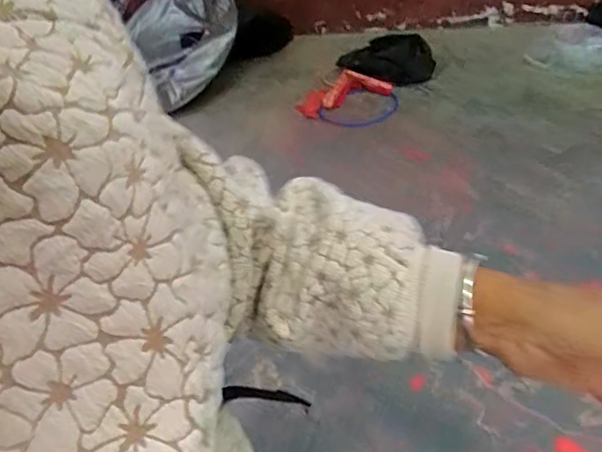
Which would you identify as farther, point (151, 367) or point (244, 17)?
point (244, 17)

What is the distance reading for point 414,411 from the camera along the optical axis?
773 millimetres

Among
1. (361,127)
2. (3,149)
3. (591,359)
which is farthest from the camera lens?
(361,127)

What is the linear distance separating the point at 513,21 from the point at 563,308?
222.4 centimetres

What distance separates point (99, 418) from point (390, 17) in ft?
7.808

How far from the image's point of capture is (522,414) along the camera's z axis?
0.748 metres

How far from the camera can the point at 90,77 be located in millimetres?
169

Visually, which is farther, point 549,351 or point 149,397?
point 549,351

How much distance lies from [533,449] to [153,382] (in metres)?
0.712

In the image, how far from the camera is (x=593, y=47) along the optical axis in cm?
170.9

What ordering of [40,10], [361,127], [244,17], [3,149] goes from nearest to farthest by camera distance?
[3,149], [40,10], [361,127], [244,17]

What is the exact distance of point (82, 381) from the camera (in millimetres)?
151

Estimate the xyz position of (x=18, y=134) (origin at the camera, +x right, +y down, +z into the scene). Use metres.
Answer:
(-0.076, -0.025, 0.145)

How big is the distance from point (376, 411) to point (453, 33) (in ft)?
6.127

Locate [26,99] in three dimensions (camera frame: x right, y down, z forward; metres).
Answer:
(-0.075, -0.035, 0.147)

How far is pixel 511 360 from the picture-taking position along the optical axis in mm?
314

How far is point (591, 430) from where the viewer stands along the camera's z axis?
0.709 metres

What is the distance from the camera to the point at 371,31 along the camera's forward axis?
2.310 m

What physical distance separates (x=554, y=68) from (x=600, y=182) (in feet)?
2.368

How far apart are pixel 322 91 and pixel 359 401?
1.240 m

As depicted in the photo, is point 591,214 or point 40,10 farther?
point 591,214

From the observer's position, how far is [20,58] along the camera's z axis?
0.511 ft

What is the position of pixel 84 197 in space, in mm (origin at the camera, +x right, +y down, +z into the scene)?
(-63, -8, 154)
